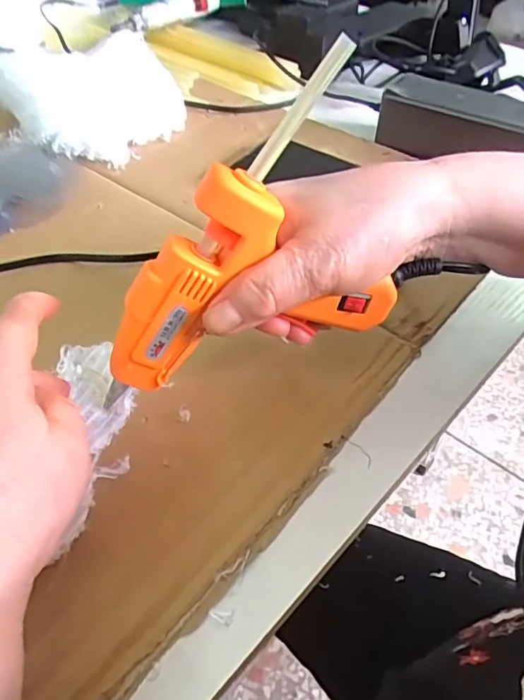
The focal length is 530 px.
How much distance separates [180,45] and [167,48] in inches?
0.68

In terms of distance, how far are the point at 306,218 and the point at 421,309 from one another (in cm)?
13.8

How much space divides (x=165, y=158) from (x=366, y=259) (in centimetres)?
30.5

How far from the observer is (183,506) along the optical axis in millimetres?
245

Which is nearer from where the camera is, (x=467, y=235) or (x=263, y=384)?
(x=467, y=235)

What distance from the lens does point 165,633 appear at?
212mm

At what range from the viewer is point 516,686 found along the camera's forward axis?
231 millimetres

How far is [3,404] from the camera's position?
0.605 feet

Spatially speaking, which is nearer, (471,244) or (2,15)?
(471,244)

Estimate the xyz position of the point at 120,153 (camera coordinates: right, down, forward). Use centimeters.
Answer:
(-12.2, -16.9, 45.9)

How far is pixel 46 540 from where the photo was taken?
0.174 m

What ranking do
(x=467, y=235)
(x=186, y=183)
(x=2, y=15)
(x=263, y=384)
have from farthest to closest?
(x=2, y=15) > (x=186, y=183) > (x=263, y=384) > (x=467, y=235)

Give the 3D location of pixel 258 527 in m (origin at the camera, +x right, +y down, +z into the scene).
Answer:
(-0.002, 0.080, 0.241)

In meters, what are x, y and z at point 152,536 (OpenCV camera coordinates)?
(-0.048, 0.082, 0.234)

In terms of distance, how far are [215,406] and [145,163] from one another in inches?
10.60

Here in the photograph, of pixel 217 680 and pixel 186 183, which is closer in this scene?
pixel 217 680

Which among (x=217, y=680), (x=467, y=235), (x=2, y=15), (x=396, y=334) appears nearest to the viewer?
(x=217, y=680)

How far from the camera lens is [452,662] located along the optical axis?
27.0 cm

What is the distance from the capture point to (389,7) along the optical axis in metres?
0.735

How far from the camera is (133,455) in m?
0.259

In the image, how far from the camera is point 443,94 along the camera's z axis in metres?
0.448

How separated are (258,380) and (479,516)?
973mm

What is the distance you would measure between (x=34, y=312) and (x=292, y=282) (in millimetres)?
112
